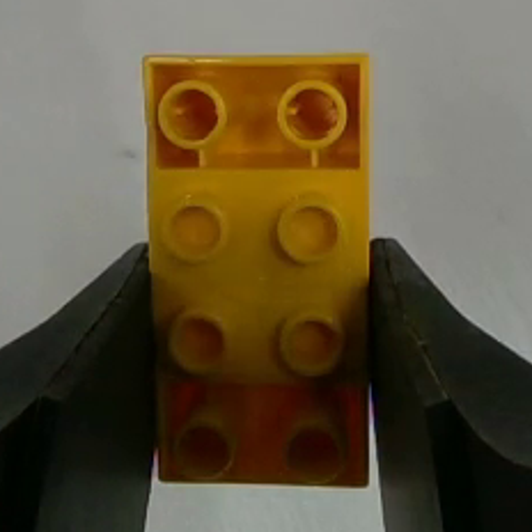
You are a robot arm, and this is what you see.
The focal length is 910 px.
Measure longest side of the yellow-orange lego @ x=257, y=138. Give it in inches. 2.4
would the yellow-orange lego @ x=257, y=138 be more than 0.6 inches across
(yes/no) Yes
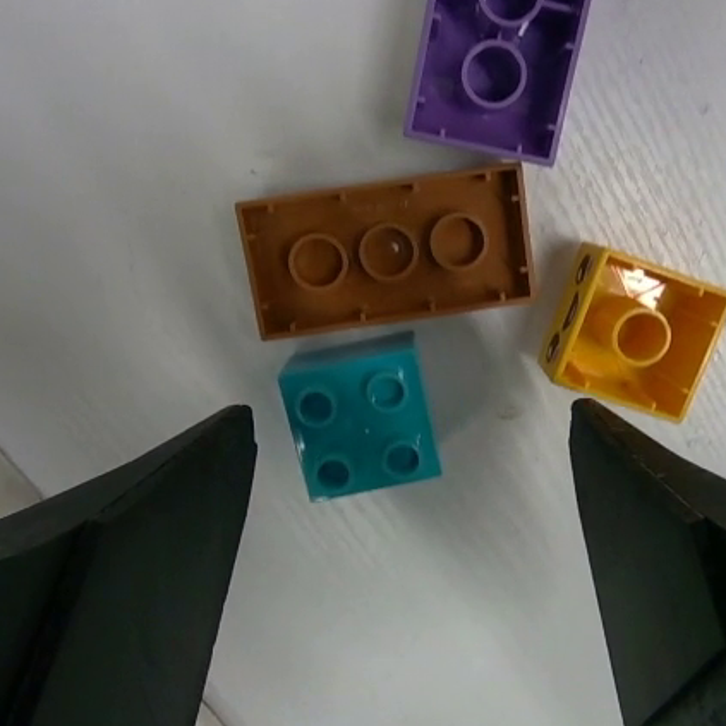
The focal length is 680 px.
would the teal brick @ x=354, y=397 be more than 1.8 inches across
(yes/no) No
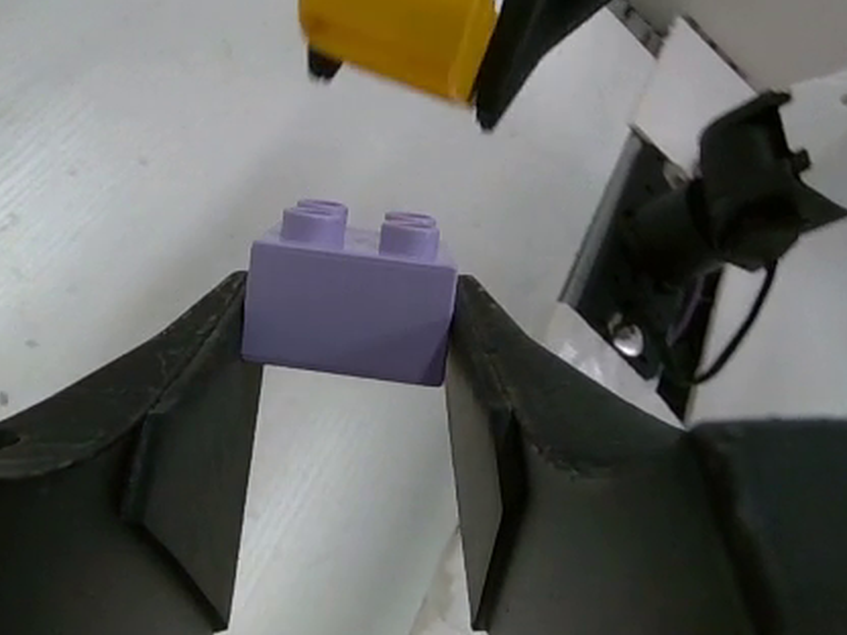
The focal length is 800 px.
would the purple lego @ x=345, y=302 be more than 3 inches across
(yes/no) No
